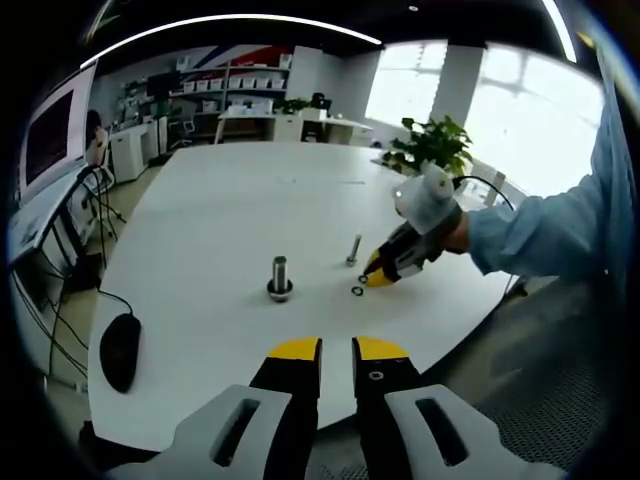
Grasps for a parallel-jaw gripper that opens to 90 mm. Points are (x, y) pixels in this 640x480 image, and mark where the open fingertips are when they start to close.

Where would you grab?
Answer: [[260, 279], [299, 276]]

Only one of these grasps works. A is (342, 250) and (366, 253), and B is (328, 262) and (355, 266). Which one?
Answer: A

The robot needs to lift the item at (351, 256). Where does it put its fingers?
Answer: [[349, 242], [358, 261]]

